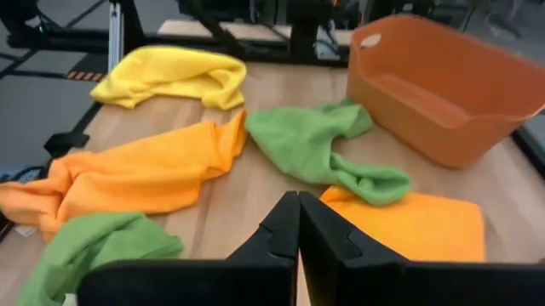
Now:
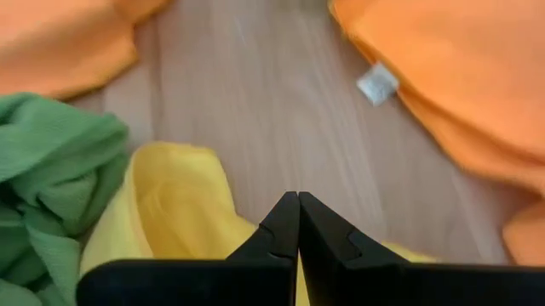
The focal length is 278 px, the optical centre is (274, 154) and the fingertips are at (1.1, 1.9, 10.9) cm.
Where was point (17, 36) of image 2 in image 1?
[132, 180]
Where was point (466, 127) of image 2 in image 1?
out of view
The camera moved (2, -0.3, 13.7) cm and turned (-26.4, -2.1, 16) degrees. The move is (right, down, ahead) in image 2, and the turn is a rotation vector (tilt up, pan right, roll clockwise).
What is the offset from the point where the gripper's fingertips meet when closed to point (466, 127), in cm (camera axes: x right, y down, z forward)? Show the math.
Same point in image 1: out of view, so can't triangulate
Depth ≈ 17.0 cm
Right of the camera ≈ 11.9 cm
Down from the camera ≈ -1.7 cm
From the fingertips = (right, down, depth) − fingertips = (11.9, -1.7, 17.0) − (1.1, 1.9, 10.9) = (10.8, -3.6, 6.1) cm
Is that point where the fingertips would close? no
